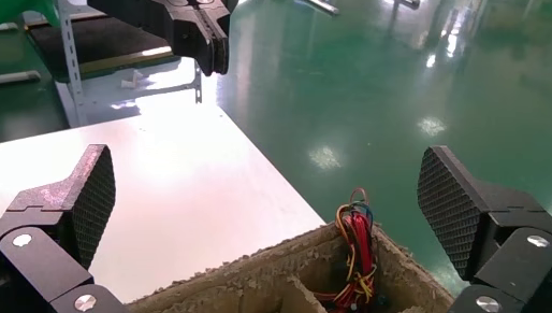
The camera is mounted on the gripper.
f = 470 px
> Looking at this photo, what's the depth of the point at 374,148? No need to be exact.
Around 2.4m
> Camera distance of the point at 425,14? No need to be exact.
Around 4.0m
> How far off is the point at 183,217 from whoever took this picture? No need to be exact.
Around 0.9m
